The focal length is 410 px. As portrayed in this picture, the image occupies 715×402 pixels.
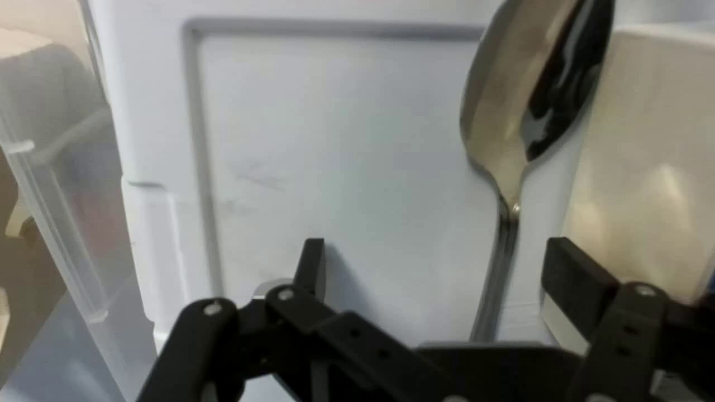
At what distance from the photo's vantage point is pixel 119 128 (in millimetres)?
128

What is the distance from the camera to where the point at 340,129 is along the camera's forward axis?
0.460 ft

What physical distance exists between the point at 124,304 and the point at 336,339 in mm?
110

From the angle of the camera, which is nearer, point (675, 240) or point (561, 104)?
point (675, 240)

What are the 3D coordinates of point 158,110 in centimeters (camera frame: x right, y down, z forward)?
(-6.3, -2.9, 12.8)

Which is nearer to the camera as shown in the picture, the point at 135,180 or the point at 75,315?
the point at 135,180

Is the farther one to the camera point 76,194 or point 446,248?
point 446,248

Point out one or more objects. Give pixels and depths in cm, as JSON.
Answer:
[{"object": "shiny spoon", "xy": [497, 125], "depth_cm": 14.4}, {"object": "lid", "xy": [346, 140], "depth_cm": 14.2}]

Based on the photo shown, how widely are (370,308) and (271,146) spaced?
8.2 cm

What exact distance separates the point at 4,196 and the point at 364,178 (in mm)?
153

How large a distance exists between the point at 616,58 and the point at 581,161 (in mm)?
37

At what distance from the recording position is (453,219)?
0.536 ft

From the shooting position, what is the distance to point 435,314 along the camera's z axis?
0.601 feet

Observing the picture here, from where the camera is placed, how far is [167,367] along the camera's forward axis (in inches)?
3.44

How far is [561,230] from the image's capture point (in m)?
0.171

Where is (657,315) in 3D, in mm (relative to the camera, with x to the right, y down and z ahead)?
(75, 28, 103)

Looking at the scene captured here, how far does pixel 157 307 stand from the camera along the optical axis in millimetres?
153

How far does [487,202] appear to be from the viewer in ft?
0.532
